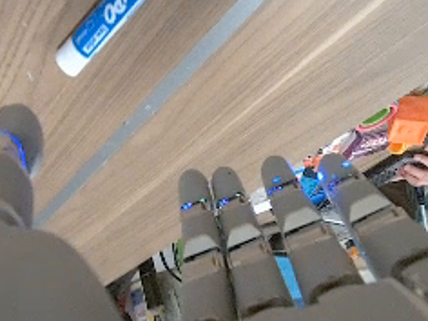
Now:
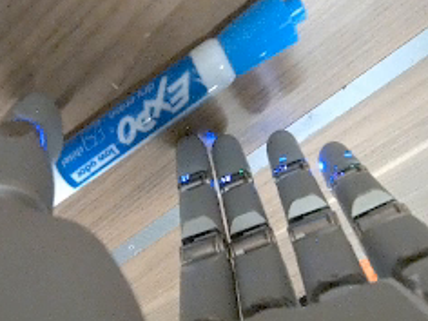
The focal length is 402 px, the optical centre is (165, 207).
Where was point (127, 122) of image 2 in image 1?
[109, 8]
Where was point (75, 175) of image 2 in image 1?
[84, 48]
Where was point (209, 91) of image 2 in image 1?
out of view
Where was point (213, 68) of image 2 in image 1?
out of view
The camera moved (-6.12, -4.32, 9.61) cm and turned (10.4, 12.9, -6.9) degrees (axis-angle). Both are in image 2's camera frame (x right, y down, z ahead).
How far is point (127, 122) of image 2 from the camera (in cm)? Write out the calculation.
Same point in image 1: (109, 8)
Lens distortion: small, but non-square pixels can throw off triangulation
Depth by eye ≈ 14.2 cm
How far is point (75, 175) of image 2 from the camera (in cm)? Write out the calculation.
Same point in image 1: (84, 48)
Lens distortion: small, but non-square pixels can throw off triangulation
Depth by eye ≈ 15.3 cm
